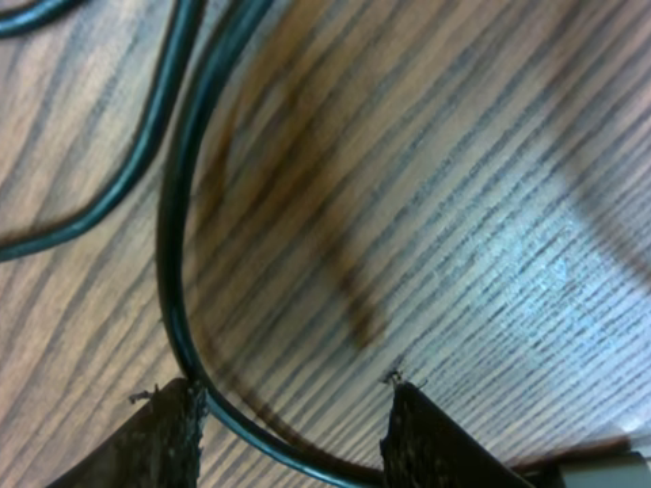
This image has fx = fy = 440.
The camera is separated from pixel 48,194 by 9.4 centimeters.
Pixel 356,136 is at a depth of 8.9 centimeters.
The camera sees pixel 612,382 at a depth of 11.3 centimeters.
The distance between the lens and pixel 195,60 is 8.3 centimeters.
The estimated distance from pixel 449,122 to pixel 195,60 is 5.1 centimeters.
